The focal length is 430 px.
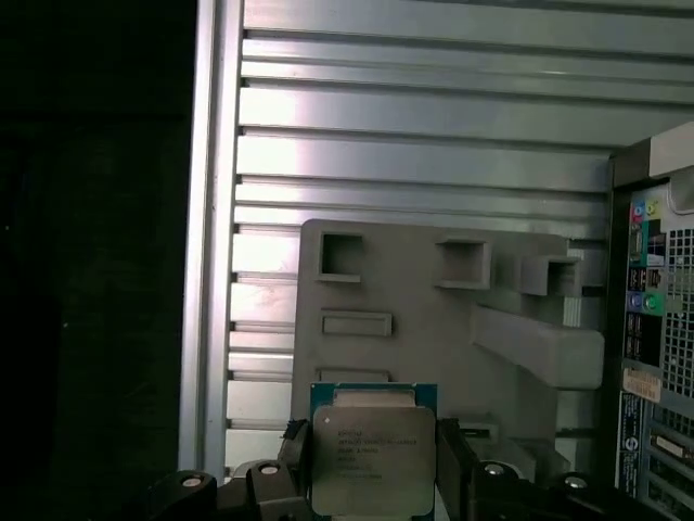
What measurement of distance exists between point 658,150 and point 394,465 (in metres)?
0.288

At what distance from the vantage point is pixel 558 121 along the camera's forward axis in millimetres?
354

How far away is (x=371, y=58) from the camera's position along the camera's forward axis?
35.0 cm

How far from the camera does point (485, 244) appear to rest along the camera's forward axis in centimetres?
30.9

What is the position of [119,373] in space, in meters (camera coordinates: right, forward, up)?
(-0.603, 1.139, -0.287)

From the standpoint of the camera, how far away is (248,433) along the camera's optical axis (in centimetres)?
34.8

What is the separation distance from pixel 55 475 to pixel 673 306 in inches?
55.97

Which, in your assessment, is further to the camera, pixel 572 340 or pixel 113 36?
pixel 113 36

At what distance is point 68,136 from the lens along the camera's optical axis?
1131mm

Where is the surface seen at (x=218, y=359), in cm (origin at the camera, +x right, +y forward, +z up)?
(-10.3, 34.6, -7.6)

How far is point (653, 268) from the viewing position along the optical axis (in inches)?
12.26

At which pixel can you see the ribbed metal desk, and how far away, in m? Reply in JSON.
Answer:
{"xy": [435, 164], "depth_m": 0.352}

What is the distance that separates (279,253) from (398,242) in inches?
3.80

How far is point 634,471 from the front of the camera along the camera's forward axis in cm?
33.9

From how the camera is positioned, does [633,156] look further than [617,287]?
No

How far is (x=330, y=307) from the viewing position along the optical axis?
1.125 ft

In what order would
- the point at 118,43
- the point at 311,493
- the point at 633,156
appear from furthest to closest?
the point at 118,43 > the point at 633,156 > the point at 311,493

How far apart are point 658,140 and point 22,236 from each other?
4.496 ft
